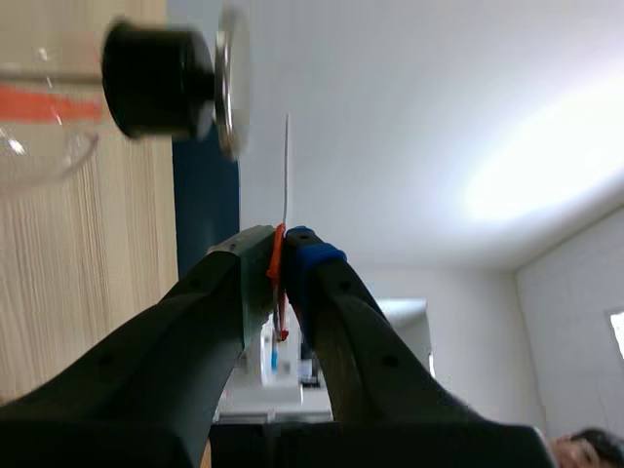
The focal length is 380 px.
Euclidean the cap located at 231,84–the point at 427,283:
2.80 m
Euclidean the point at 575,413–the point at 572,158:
1.50 m
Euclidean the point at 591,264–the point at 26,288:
2.47 m
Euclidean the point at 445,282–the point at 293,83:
2.03 m
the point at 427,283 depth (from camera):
2.76 m
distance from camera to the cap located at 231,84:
0.11 m
